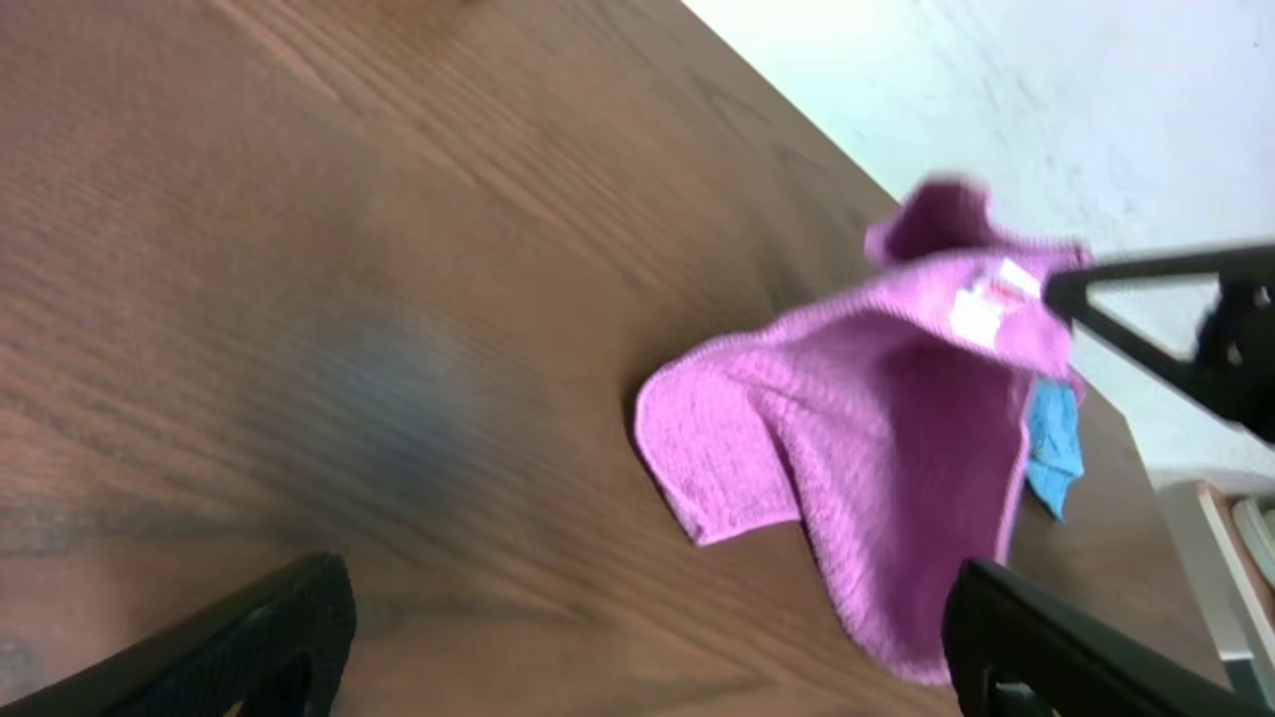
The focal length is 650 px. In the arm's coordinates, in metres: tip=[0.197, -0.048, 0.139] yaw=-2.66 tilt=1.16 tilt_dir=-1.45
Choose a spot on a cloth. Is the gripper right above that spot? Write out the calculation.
Cloth: pixel (833, 421)
Where the gripper would land: (319, 680)
Error right in the picture ≈ 0.226 m
Error up in the picture ≈ 0.147 m
Picture right, in the arm's axes = (cos(yaw), sin(yaw)) = (cos(-2.66), sin(-2.66)) = (-0.886, -0.463)
Picture up, in the arm's axes = (-sin(yaw), cos(yaw)) = (0.463, -0.886)
Move = error right · picture right + error up · picture up = 0.226 · (-0.886, -0.463) + 0.147 · (0.463, -0.886) = (-0.132, -0.235) m
Target = tip + move = (0.197, -0.048) + (-0.132, -0.235) = (0.065, -0.283) m
Length of the move = √((-0.132)² + (-0.235)²) = 0.270 m
Lined up (within 0.02 m)? 0.270 ≥ 0.02, so no
